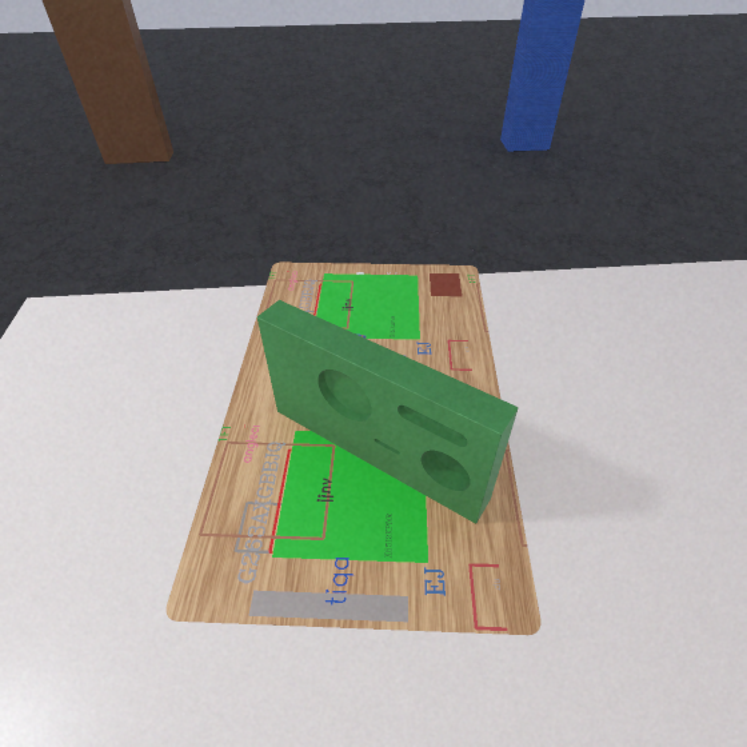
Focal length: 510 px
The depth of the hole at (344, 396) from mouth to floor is 0.8 cm.
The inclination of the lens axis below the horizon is 46 degrees.
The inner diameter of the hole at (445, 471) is 3.7 cm.
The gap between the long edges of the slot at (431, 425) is 1.3 cm.
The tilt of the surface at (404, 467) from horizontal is 90 degrees.
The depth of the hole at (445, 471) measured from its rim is 1.5 cm.
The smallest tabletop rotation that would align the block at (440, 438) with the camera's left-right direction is 34 degrees.
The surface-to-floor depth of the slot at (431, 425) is 0.6 cm.
